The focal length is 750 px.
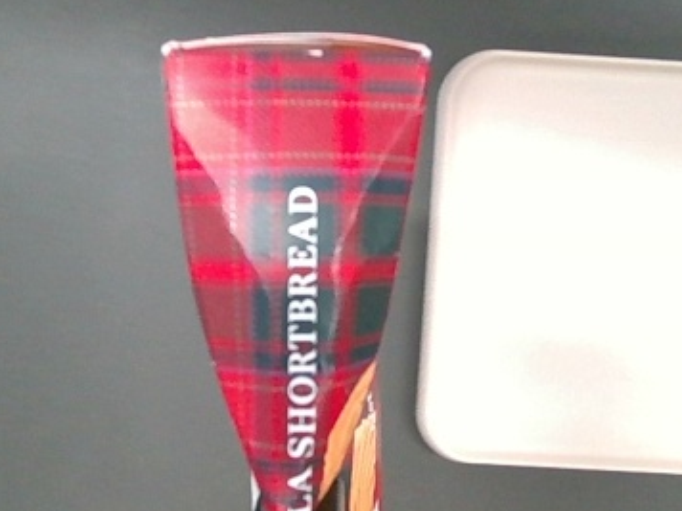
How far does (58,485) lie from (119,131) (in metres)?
0.244

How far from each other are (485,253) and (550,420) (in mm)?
121

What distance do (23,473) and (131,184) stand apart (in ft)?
0.697

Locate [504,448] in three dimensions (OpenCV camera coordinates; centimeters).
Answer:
(11.0, 13.0, 49.4)

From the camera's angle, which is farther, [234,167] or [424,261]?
[424,261]

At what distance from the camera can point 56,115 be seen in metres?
0.482

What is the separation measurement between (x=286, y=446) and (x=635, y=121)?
42.2 cm

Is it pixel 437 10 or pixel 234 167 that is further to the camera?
pixel 437 10

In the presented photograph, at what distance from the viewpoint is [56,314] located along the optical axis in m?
0.495

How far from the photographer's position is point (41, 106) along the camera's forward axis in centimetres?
48.2

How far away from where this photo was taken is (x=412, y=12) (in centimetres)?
47.1

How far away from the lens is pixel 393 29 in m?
0.472

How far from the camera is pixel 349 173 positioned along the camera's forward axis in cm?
11.2

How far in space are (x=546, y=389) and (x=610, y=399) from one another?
0.043 metres

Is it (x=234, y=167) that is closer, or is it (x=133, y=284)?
(x=234, y=167)

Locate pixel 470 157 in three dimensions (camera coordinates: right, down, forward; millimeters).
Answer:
(83, -62, 476)

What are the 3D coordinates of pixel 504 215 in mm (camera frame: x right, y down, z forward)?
(106, -26, 480)

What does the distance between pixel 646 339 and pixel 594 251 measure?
6.9cm

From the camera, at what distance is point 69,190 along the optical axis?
1.597 feet

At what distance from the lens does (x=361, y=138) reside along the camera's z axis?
11.2 centimetres

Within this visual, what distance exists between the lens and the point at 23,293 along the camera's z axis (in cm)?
49.4
